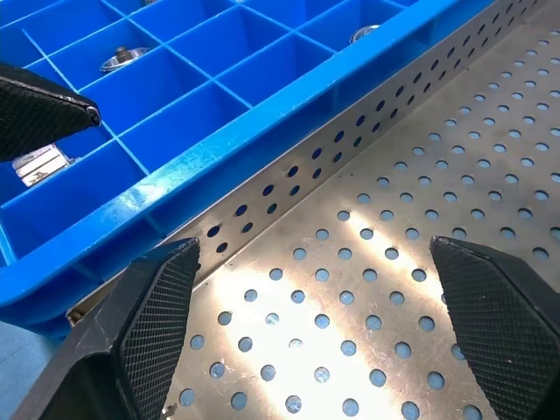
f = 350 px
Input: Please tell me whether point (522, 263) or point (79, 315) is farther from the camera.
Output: point (79, 315)
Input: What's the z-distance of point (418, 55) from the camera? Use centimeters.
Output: 19
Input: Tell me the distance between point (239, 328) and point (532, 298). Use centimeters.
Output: 13
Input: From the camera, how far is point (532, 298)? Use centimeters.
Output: 6
